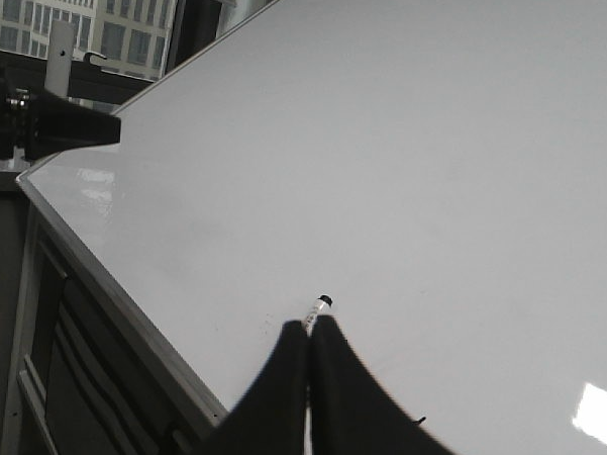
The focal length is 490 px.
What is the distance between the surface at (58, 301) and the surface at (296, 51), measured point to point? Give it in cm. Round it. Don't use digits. Sixty-three centimetres.
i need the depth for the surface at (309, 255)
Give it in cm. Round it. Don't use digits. Fifty-five centimetres.
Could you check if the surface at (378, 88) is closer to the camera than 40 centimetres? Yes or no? No.
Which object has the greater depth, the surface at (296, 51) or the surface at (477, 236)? The surface at (296, 51).
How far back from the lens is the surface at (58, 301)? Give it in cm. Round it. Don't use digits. Ninety-three centimetres.
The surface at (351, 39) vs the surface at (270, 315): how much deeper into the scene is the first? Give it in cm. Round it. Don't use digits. Thirty-three centimetres.
